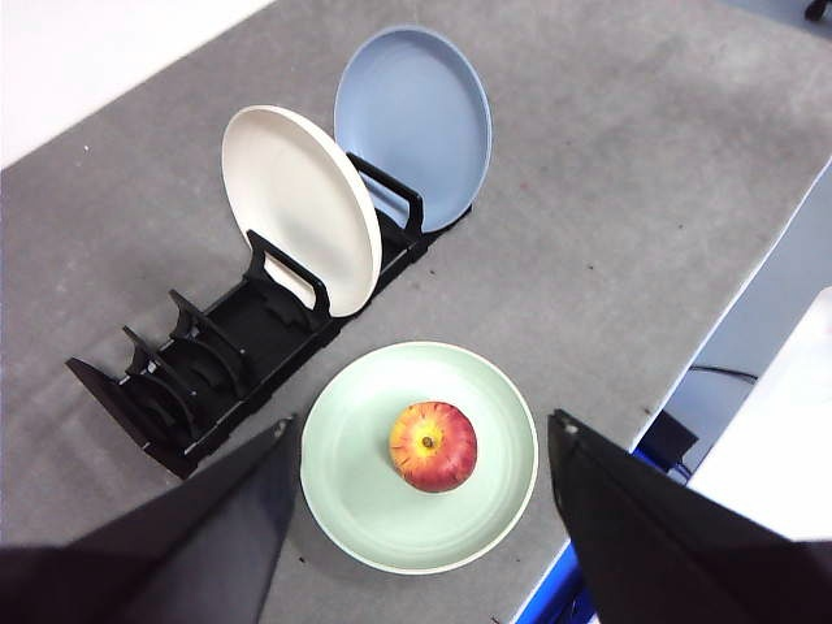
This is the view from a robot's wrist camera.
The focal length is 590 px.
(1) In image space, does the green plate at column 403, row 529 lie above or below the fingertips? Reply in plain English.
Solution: In the picture, the green plate at column 403, row 529 is below the fingertips.
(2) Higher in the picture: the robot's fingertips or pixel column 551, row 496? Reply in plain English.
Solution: The robot's fingertips are higher in the picture.
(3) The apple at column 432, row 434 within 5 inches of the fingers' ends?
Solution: no
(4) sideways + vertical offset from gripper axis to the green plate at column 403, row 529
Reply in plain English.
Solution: Move 0.7 inches to the left and 10.4 inches down.
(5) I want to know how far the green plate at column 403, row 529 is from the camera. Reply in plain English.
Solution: Roughly 19.1 inches.
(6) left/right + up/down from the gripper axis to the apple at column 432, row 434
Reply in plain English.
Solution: In the tool frame, pointing the fingers straight at the apple at column 432, row 434 calls for a shift of 0.2 inches to the right and 7.0 inches down.
